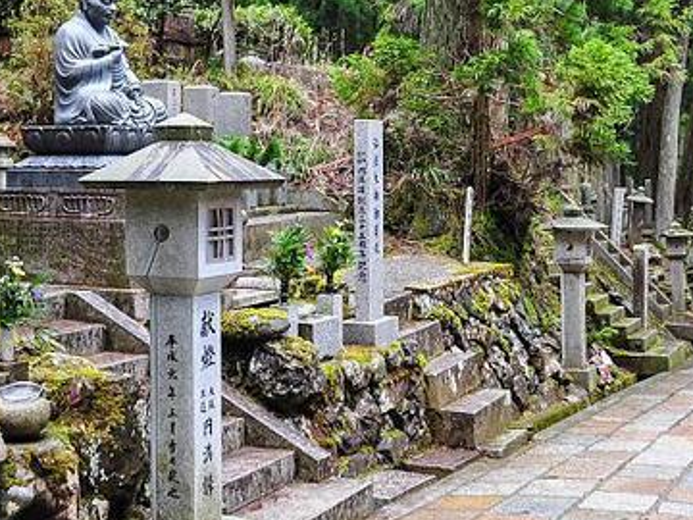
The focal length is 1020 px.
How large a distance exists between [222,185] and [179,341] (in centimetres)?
77

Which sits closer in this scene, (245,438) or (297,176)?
(245,438)

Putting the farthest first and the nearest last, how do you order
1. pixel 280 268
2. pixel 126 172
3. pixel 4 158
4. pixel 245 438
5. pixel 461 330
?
pixel 4 158 > pixel 461 330 > pixel 280 268 > pixel 245 438 > pixel 126 172

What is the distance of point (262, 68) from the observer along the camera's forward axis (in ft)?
53.6

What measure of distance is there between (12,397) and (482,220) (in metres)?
8.68

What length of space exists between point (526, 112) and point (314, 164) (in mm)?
3215

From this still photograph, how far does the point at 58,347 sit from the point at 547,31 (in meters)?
8.47

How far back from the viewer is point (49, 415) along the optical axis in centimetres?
479

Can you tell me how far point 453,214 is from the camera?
12712mm

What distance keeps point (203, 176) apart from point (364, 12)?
16.7m

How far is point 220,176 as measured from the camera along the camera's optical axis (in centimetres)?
470

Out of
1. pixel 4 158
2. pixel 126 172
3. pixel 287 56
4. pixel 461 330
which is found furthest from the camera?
pixel 287 56

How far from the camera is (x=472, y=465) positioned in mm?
7883

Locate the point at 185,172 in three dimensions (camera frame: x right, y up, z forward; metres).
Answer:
(-0.74, 0.40, 4.65)

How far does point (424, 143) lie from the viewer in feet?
41.6

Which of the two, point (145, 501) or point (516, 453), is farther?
point (516, 453)

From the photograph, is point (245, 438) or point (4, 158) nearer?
point (245, 438)

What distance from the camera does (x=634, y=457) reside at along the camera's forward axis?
7891 millimetres

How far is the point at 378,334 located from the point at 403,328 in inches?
31.4

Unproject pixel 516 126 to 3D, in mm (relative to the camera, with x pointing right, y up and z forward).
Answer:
(2107, 1661, 12609)

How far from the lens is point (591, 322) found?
1400 cm

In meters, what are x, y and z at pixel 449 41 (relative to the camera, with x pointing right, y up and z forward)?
(1.26, 2.69, 12.45)

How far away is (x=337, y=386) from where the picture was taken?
23.7ft
